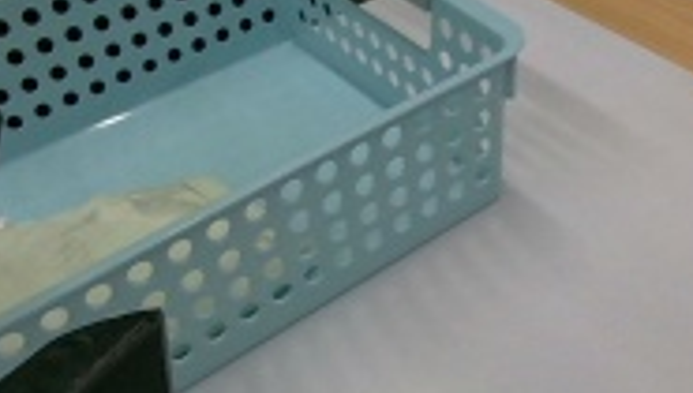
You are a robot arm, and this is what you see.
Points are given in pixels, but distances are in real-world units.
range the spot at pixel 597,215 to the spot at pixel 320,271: 5 inches.
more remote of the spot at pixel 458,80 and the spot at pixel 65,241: The spot at pixel 65,241.
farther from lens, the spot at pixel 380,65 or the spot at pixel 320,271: The spot at pixel 380,65.
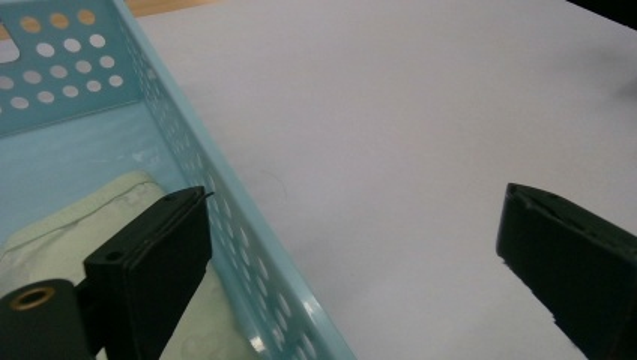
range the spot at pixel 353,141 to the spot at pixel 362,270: 4 inches.
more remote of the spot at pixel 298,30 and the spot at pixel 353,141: The spot at pixel 298,30.
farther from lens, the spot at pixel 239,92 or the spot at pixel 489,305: The spot at pixel 239,92.
